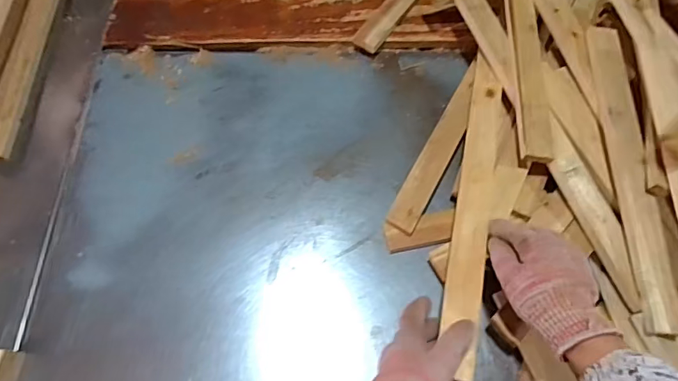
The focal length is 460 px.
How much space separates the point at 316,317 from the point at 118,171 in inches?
12.95

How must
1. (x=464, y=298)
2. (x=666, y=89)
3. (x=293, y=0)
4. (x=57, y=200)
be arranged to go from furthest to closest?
1. (x=293, y=0)
2. (x=57, y=200)
3. (x=666, y=89)
4. (x=464, y=298)

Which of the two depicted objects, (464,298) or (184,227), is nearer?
(464,298)

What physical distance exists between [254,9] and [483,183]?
46.8 centimetres

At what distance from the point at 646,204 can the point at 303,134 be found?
45.6 cm

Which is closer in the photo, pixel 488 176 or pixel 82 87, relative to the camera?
pixel 488 176

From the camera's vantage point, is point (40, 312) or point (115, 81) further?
point (115, 81)

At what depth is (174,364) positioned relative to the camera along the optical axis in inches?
21.23

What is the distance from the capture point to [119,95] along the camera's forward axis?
687mm

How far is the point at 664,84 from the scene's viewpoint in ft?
1.812

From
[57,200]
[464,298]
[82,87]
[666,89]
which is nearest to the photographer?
[464,298]

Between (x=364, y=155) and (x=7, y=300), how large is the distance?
0.472m

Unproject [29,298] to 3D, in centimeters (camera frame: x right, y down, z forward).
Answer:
(-36.6, 12.8, 56.4)

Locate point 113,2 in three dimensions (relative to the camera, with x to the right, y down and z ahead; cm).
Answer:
(-36.3, -30.6, 76.1)

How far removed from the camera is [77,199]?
0.615 metres

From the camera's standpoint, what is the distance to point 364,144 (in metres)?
0.673

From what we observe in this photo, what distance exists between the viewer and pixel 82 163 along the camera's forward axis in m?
0.638

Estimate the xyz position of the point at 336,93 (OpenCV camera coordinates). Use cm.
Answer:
(-0.2, -15.0, 71.0)

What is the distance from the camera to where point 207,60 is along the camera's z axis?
71.9 centimetres

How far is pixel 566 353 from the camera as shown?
41.5 cm

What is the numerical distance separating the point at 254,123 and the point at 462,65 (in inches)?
13.34

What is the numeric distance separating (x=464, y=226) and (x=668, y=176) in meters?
0.245

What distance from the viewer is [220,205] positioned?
2.038 feet
